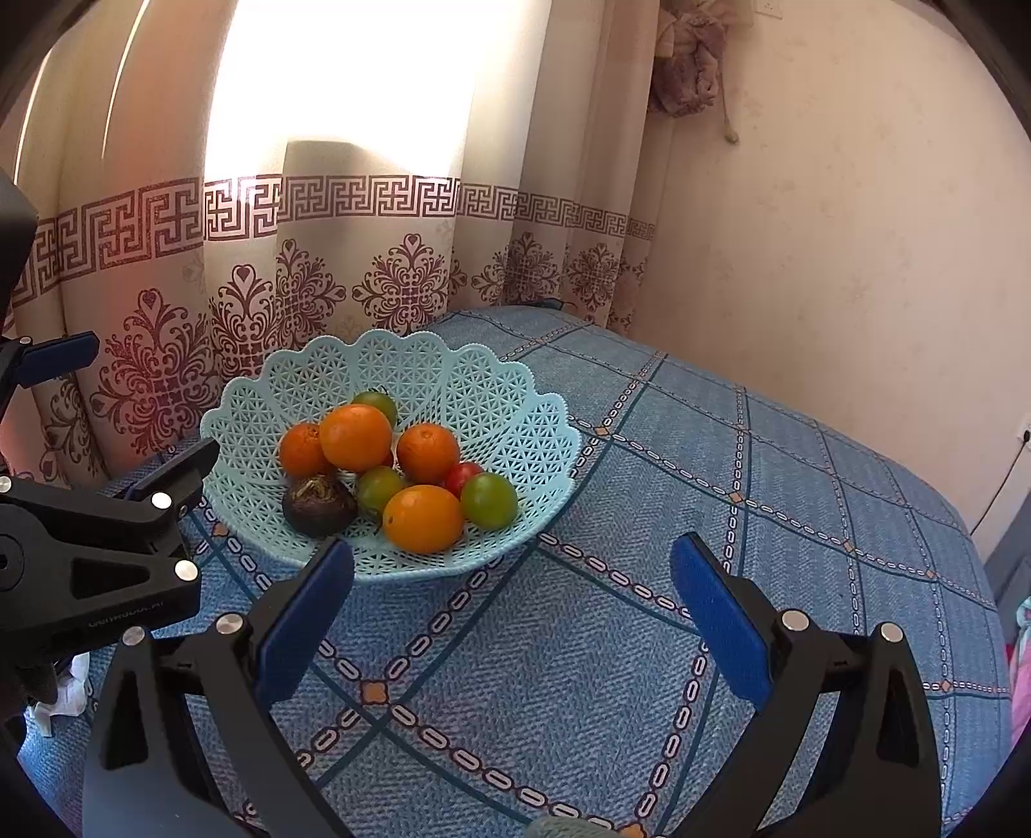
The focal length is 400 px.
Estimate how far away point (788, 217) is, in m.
0.78
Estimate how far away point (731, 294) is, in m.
0.96
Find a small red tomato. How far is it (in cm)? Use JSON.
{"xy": [456, 478], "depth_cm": 22.2}
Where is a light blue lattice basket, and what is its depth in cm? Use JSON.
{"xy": [510, 428], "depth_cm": 27.1}
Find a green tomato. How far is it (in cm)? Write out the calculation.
Location: (488, 496)
Opposite edges: (489, 472), (489, 530)
Apparent span = 530 - 472 = 58 px
Physical span ≈ 2.9 cm
Depth = focal length * physical span / apparent span = 400 * 2.9 / 58 = 20.0 cm
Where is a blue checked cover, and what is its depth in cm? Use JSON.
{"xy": [553, 679], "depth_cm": 15.6}
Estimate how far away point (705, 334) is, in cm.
104.2
